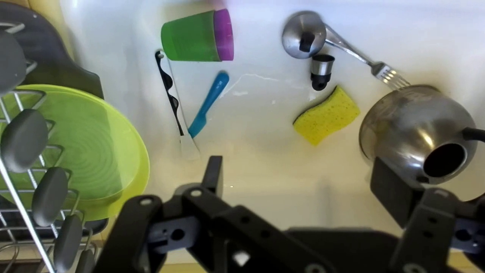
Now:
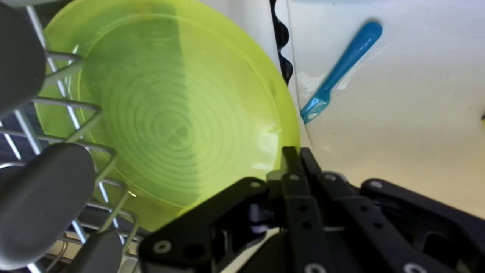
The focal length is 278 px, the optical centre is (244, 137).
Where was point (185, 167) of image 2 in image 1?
[113, 174]
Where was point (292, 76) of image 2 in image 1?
[178, 107]
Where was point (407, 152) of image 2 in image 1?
[258, 148]
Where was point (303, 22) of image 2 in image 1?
[181, 72]
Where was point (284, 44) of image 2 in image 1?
[170, 86]
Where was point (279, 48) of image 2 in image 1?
[167, 90]
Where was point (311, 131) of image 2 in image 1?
[197, 141]
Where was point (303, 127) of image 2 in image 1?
[191, 141]
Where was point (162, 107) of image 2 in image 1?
[96, 140]
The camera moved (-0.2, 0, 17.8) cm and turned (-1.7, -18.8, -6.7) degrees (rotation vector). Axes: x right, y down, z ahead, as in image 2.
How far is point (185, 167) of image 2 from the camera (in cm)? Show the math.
In image 1: (113, 174)
Lens distortion: small
With the camera's turn undone = (113, 174) rotated by (1.7, 18.8, 6.7) degrees = (210, 154)
Disparity in x = 210 - 185 = 25 px
Pixels from centre = 210 - 244 = -34 px
Depth = (focal length * move right - pixels from centre * move ahead) / disparity = (278 * (-0.2) - (-34) * 17.8) / 25 = (-55.6 - (-605.2)) / 25 = 549.6 / 25 = 22.0 cm
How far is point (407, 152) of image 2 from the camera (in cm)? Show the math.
In image 1: (258, 148)
Lens distortion: small
With the camera's turn undone = (258, 148) rotated by (1.7, 18.8, 6.7) degrees = (353, 148)
Disparity in x = 353 - 407 = -54 px
Pixels from centre = 353 - 244 = 109 px
Depth = (focal length * move right - pixels from centre * move ahead) / disparity = (278 * (-0.2) - 109 * 17.8) / (-54) = (-55.6 - 1940.2) / (-54) = -1995.8 / (-54) = 37.0 cm
